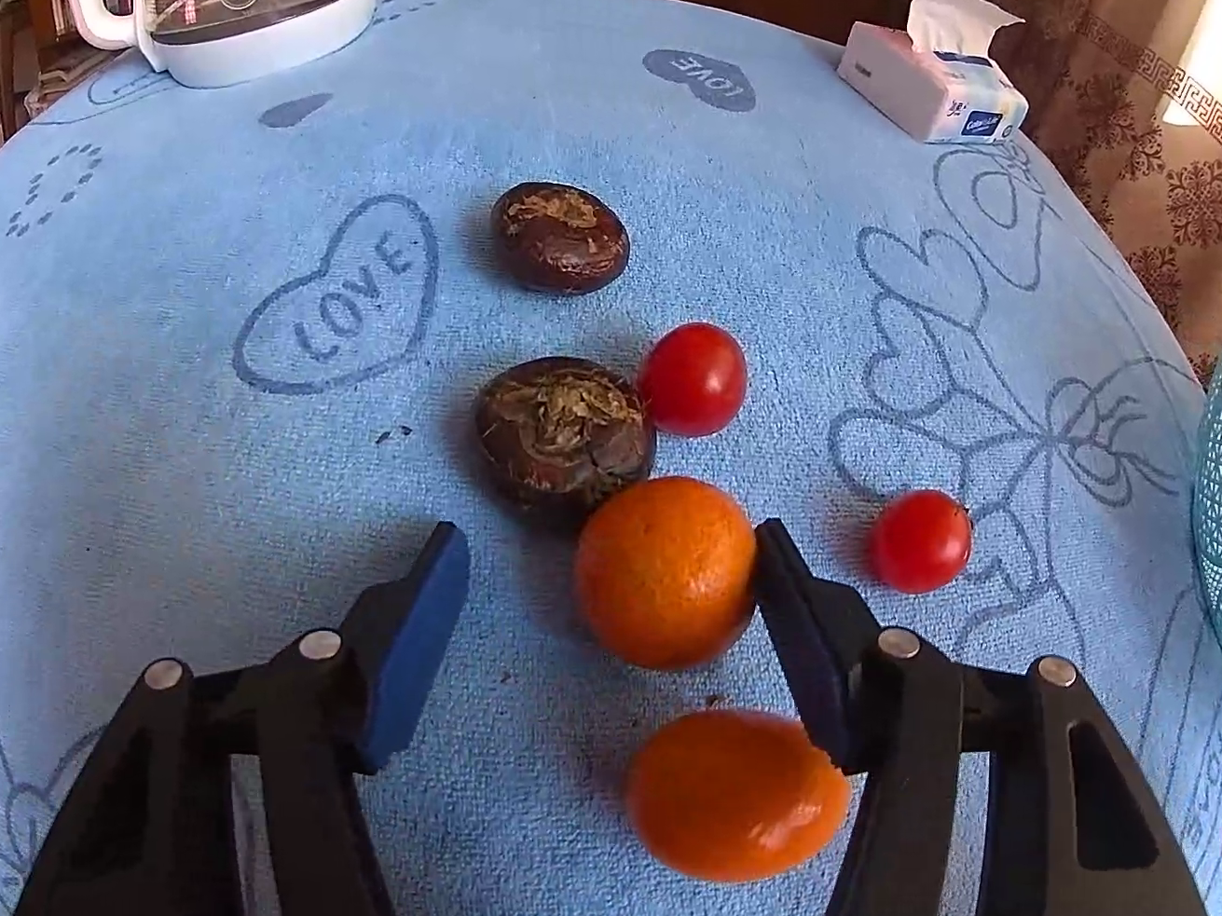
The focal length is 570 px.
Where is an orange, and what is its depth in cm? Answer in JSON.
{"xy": [664, 556], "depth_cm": 9.6}
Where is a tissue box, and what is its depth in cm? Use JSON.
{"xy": [939, 98], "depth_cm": 27.6}
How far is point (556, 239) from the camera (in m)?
0.157
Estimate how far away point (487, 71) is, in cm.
25.0
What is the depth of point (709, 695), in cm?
11.1
